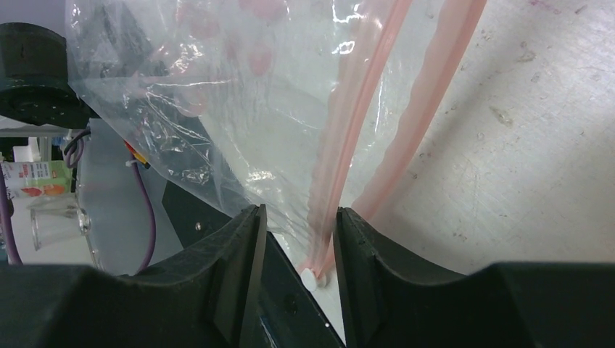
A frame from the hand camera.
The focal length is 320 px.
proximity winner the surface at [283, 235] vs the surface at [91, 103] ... surface at [283, 235]
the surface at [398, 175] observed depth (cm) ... 16.0
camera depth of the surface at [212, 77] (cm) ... 26.9
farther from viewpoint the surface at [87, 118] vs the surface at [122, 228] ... surface at [122, 228]
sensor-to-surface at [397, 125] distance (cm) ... 15.9
